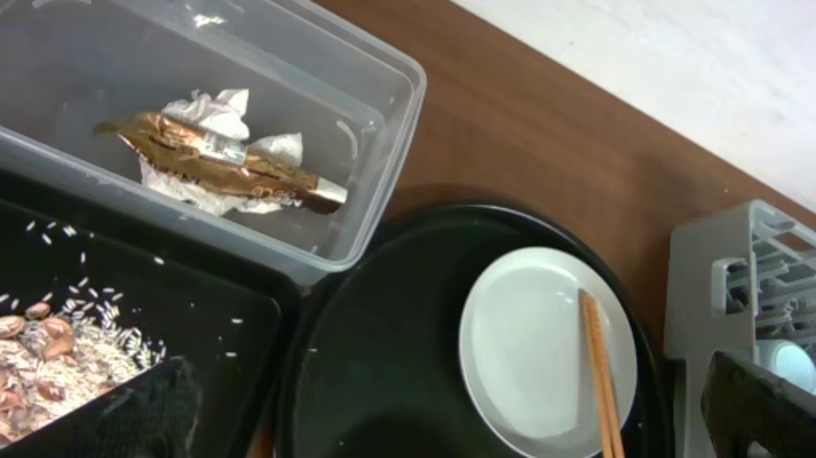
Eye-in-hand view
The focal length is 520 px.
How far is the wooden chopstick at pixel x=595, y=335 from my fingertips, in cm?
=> Roughly 43.6 cm
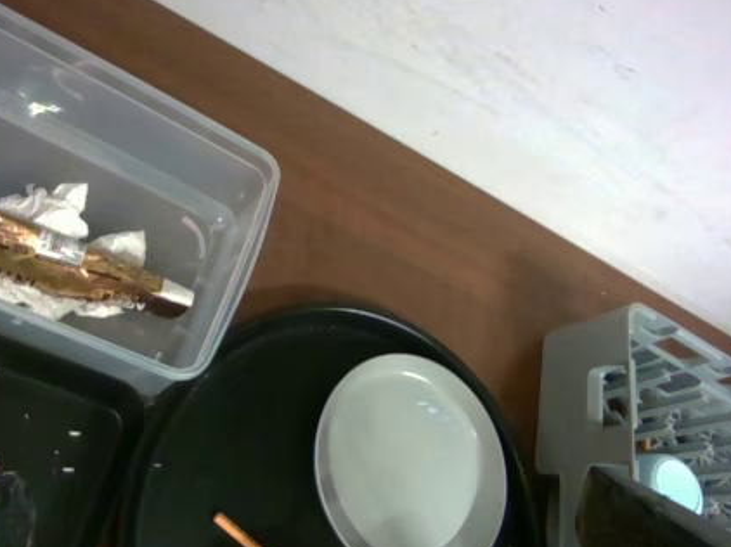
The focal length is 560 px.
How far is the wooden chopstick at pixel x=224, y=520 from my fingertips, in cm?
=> Roughly 34.2 cm
